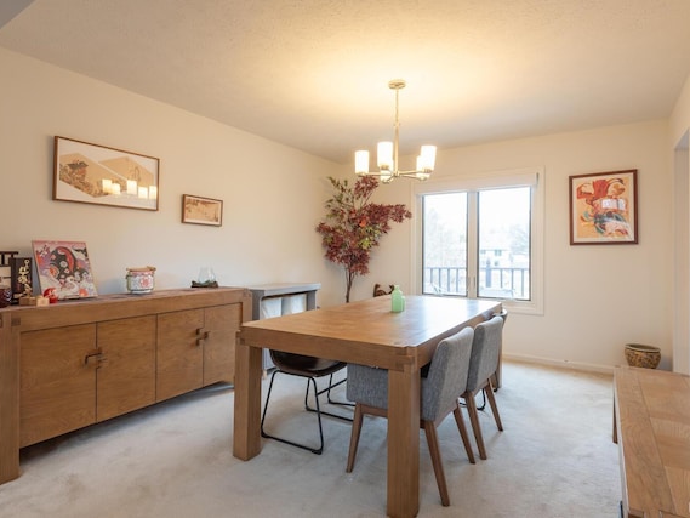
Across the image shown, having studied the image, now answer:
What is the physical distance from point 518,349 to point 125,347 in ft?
12.9

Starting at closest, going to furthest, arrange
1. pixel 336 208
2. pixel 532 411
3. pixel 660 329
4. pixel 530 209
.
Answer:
pixel 532 411, pixel 660 329, pixel 530 209, pixel 336 208

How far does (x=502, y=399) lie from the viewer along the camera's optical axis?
3.23 m

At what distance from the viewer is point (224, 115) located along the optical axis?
3685 millimetres

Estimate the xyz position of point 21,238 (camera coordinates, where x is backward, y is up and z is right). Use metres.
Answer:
(-2.55, 0.14, -2.11)

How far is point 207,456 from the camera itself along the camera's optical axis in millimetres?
2248

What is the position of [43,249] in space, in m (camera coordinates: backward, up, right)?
(-2.50, 0.06, -1.94)

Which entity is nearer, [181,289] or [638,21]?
[638,21]

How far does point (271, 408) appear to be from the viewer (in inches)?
118

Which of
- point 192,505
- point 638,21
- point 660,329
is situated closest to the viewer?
point 192,505

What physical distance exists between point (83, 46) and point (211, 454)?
262cm

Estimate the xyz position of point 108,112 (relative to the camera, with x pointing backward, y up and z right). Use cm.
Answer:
(-299, 112, -181)

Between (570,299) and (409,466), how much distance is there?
3.27 metres

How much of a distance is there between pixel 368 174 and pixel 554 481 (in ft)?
7.28

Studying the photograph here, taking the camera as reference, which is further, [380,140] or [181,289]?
[380,140]

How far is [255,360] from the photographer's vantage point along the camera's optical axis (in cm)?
225

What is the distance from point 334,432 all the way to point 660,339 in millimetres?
3329

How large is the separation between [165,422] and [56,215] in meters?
1.63

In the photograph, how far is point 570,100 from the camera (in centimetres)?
328

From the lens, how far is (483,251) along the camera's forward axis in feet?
15.6

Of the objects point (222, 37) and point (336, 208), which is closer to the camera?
point (222, 37)

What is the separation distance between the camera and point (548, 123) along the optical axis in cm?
386

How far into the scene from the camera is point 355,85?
2985 millimetres
